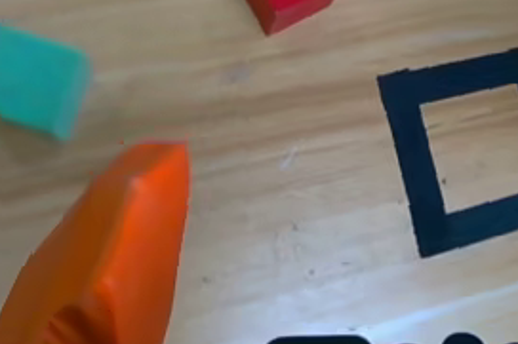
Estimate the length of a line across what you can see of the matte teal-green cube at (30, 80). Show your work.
True size ≈ 4.0 cm
Opposite edges: (16, 122), (45, 40)
Size in the image = √((45 − 16)² + (122 − 40)²) = 87 px
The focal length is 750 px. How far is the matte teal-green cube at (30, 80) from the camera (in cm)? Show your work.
Depth = focal length × true size ÷ size in the image = 750 × 4.0 ÷ 87 = 34.5 cm
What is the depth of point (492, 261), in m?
0.418
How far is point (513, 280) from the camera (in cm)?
41.9
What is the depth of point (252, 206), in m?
0.391
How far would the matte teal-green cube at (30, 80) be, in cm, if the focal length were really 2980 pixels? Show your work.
Depth = focal length × true size ÷ size in the image = 2980 × 4.0 ÷ 87 = 137.0 cm
